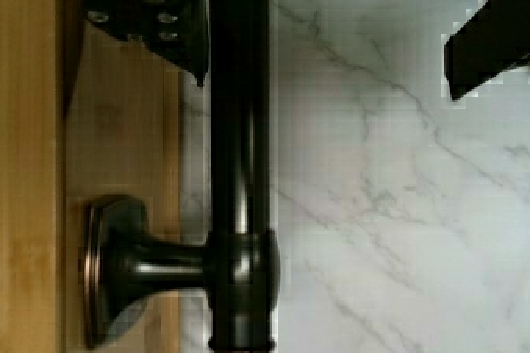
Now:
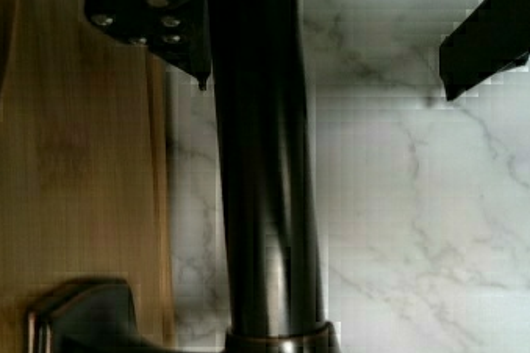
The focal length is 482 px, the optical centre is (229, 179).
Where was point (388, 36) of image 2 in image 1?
[353, 30]
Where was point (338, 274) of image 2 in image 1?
[302, 208]
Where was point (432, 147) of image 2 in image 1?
[379, 117]
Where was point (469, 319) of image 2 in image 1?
[396, 245]
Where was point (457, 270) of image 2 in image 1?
[390, 210]
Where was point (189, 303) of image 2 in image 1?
[192, 227]
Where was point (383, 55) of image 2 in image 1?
[349, 45]
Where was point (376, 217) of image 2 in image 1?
[334, 168]
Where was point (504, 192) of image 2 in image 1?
[429, 154]
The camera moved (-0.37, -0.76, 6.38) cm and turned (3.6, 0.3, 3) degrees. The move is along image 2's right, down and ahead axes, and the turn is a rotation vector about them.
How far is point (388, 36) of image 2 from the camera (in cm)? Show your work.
Same point in image 1: (353, 30)
Lens distortion: small
Without the rotation = (353, 30) rotated by (-3.6, -0.3, -3) degrees = (341, 57)
Disparity in x = 341 - 388 = -47 px
Pixels from centre = 341 - 229 = 112 px
Depth = (focal length * move right - pixels from centre * move ahead) / disparity = (482 * (-0.37) - 112 * 6.38) / (-47) = (-178.34 - 714.56) / (-47) = -892.9 / (-47) = 19.0 cm
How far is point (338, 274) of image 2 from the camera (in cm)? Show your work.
Same point in image 1: (302, 208)
Lens distortion: small
Without the rotation = (302, 208) rotated by (-3.6, -0.3, -3) degrees = (302, 235)
Disparity in y = 235 - 274 = -39 px
Pixels from centre = 235 - 179 = 56 px
Depth = (focal length * move down - pixels from centre * move ahead) / disparity = (482 * (-0.76) - 56 * 6.38) / (-39) = (-366.32 - 357.28) / (-39) = -723.6 / (-39) = 18.6 cm
